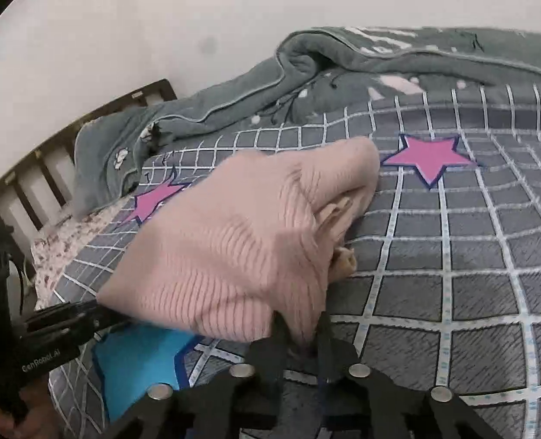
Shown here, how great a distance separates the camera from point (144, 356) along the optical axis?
158 mm

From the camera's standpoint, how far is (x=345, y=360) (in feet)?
0.253

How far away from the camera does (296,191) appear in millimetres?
157

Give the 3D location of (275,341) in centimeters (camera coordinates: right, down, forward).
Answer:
(0.1, 4.5, 9.2)

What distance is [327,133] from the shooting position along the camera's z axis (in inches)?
16.19

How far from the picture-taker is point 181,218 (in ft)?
0.647

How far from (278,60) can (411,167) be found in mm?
361

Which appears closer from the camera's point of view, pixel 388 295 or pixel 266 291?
pixel 266 291

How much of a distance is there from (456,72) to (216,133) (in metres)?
0.465

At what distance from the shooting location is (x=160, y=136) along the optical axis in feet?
2.019

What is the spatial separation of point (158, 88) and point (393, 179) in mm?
1219

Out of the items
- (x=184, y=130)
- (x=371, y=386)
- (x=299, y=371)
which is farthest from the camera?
(x=184, y=130)

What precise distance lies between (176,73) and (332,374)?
4.389 feet

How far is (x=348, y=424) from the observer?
0.056 meters

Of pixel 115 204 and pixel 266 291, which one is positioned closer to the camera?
pixel 266 291

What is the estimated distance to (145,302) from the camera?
0.484 feet

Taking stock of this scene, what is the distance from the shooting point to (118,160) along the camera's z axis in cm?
71.5

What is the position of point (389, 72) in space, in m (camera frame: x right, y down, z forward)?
(0.184, -0.250, 0.360)

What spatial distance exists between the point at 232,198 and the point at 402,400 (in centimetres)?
17.8

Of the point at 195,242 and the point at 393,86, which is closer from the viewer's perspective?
the point at 195,242

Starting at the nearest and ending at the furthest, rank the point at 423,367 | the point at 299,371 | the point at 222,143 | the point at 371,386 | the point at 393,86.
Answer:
1. the point at 371,386
2. the point at 423,367
3. the point at 299,371
4. the point at 393,86
5. the point at 222,143

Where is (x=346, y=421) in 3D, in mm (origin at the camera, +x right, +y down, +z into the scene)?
(20, 56, 56)

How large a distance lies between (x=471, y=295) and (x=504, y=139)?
267 millimetres
